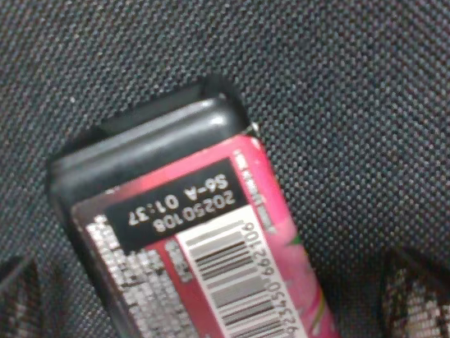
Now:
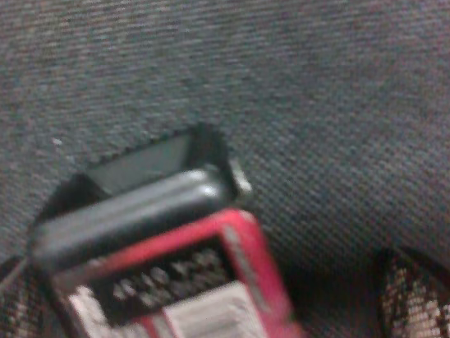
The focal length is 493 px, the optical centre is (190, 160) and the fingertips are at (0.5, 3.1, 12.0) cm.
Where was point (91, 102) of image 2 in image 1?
[106, 59]
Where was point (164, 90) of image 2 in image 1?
[177, 43]
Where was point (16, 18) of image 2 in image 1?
out of view
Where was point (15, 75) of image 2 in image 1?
[32, 35]
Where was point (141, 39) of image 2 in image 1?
out of view
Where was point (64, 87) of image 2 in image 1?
[79, 45]
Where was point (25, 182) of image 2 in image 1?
[42, 143]
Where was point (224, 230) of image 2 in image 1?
[233, 156]
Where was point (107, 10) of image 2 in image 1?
out of view
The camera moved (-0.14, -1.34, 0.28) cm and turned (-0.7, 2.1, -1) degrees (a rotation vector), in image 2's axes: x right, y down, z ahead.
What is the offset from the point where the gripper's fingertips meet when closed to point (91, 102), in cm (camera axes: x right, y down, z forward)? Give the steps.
Same point in image 1: (106, 59)
Lens distortion: small
Corrected for the turn = (106, 59) rotated by (0.7, -2.1, 1) degrees = (89, 50)
Parallax in y = 50 - 102 = -52 px
Pixels from centre = 50 - 160 = -110 px
Depth = (focal length × move down - pixels from centre × move ahead) / parallax = (493 × (-1.34) - (-110) × 0.28) / (-52) = (-660.62 - (-30.8)) / (-52) = -629.82 / (-52) = 12.1 cm
Right of the camera = (x - centre x) × depth / focal length = (91 - 190) × 12.1 / 493 = -2.4 cm
Down from the camera = (y - centre y) × depth / focal length = (102 - 160) × 12.1 / 493 = -1.4 cm
From the fingertips = (right, down, depth) - fingertips = (-2.4, -1.4, 12.1) - (0.5, 3.1, 12.0) = (-2.9, -4.5, 0.1) cm
Between the fingers? no
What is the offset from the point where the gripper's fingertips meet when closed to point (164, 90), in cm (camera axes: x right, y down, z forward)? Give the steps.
Same point in image 1: (177, 43)
Lens distortion: small
Corrected for the turn = (177, 43) rotated by (0.7, -2.1, 1) degrees = (161, 36)
Parallax in y = 36 - 90 = -54 px
Pixels from centre = 36 - 160 = -124 px
Depth = (focal length × move down - pixels from centre × move ahead) / parallax = (493 × (-1.34) - (-124) × 0.28) / (-54) = (-660.62 - (-34.72)) / (-54) = -625.9 / (-54) = 11.6 cm
Right of the camera = (x - centre x) × depth / focal length = (164 - 190) × 11.6 / 493 = -0.6 cm
Down from the camera = (y - centre y) × depth / focal length = (90 - 160) × 11.6 / 493 = -1.6 cm
From the fingertips = (right, down, depth) - fingertips = (-0.6, -1.6, 11.6) - (0.5, 3.1, 12.0) = (-1.1, -4.7, -0.4) cm
Between the fingers? no
